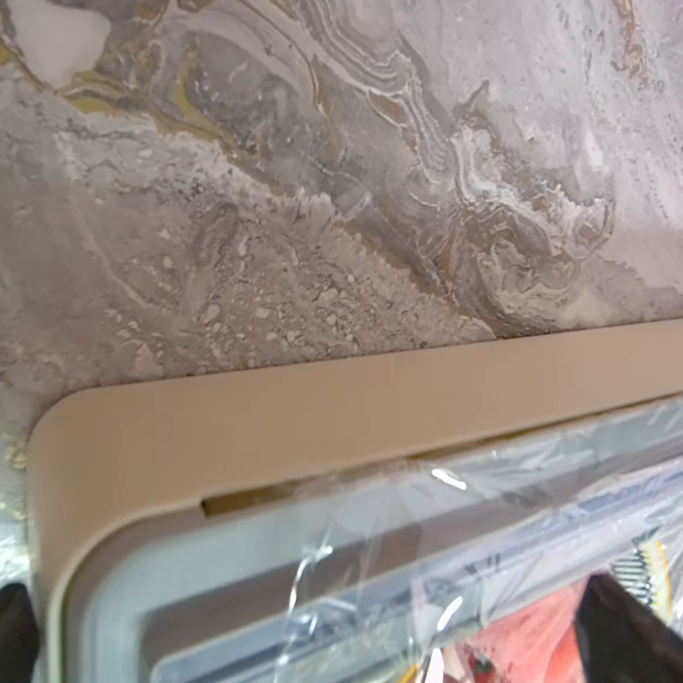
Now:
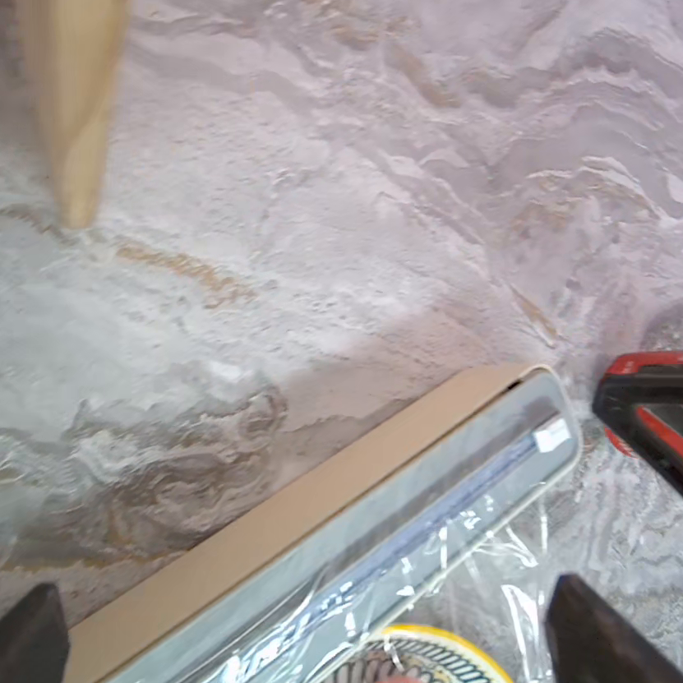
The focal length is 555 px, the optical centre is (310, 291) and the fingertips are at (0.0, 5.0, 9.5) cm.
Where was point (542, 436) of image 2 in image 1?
out of view
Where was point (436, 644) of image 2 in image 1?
[646, 571]
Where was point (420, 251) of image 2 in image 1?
out of view
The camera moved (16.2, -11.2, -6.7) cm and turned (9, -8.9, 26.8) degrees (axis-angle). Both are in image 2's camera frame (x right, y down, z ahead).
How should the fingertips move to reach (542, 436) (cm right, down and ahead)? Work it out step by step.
Same point in image 1: out of view, so can't triangulate
Depth by eye ≈ 26.8 cm
Right of the camera ≈ 11.2 cm
Down from the camera ≈ 6.6 cm
Offset = (right, down, depth) - fingertips = (11.2, 6.6, 26.8) - (0.0, 5.0, 9.5) = (11.2, 1.6, 17.3) cm
Is that point where the fingertips would close? no
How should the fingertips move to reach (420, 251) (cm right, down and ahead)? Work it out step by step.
Same point in image 1: out of view, so can't triangulate
Depth by eye ≈ 33.8 cm
Right of the camera ≈ 6.7 cm
Down from the camera ≈ -2.2 cm
Offset = (right, down, depth) - fingertips = (6.7, -2.2, 33.8) - (0.0, 5.0, 9.5) = (6.7, -7.2, 24.3) cm
Is that point where the fingertips would close? no
